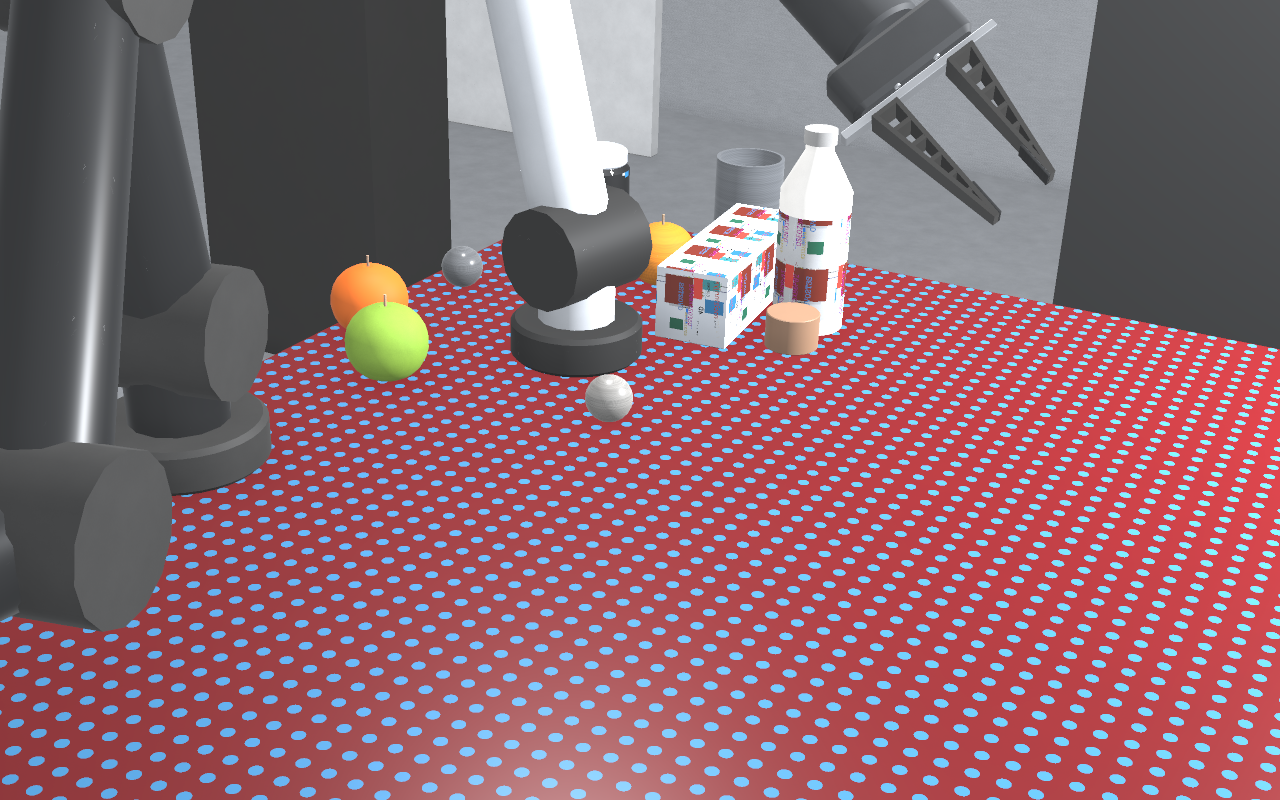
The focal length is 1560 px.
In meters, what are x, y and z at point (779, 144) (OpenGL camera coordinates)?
(0.397, 0.728, -4.443)

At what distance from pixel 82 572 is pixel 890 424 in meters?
0.682

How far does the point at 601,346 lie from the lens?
4.342 feet

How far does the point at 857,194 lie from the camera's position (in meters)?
4.033

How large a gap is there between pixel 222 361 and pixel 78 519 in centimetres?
33.0

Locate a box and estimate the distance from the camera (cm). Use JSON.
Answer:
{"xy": [718, 278], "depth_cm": 137.4}

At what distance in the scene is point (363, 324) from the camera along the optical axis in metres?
1.284

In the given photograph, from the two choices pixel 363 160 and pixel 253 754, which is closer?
pixel 253 754

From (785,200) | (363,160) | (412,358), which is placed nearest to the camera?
(412,358)

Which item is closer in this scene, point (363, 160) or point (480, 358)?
point (480, 358)

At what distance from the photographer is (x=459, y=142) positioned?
14.340ft

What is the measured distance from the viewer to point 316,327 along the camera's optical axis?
2.914 m

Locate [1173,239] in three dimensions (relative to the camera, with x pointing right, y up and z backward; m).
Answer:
(0.815, 0.245, -2.381)

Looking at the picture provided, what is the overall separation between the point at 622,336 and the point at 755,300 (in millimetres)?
178

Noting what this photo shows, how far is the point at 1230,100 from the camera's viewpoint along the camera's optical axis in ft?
7.446

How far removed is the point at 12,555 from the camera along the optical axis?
2.608 ft

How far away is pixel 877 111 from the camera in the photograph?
106.6 centimetres

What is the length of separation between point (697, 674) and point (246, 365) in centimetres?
42.6

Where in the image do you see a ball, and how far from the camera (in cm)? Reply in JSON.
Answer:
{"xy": [462, 266], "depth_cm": 149.7}
